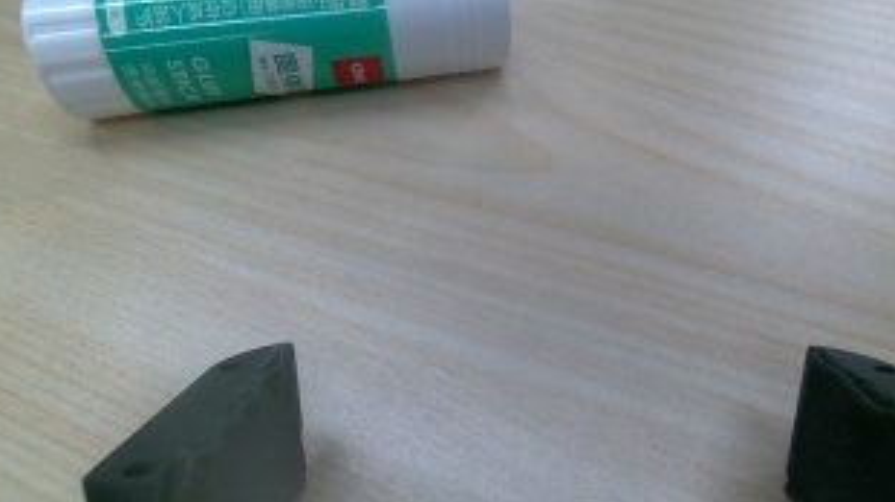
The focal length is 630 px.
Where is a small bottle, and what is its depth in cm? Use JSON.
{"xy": [131, 53], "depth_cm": 12.5}
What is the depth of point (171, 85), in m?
0.13
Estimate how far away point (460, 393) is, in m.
0.11
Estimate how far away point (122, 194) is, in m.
0.13
